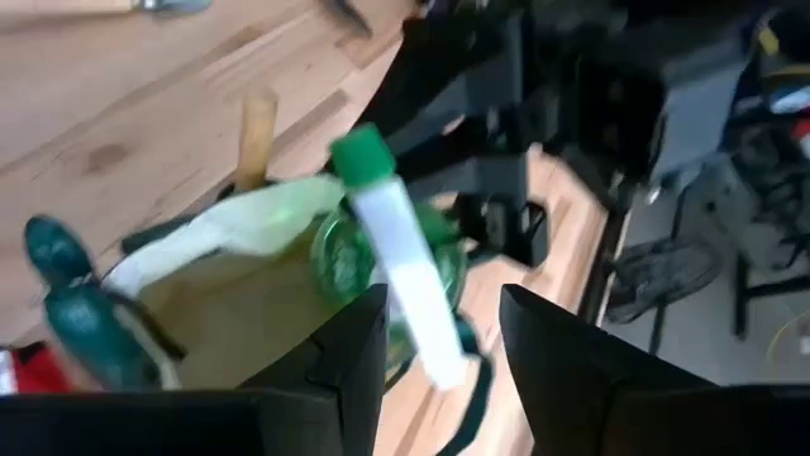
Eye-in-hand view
Input: how far to strafe and how far to raise or lower to aim at the bottle located at (399, 253)
Output: left: 1.4cm; up: 0.8cm
Input: Distance the end effector must still advance to draw level with the bottle located at (399, 253)?
Output: ~1.2cm
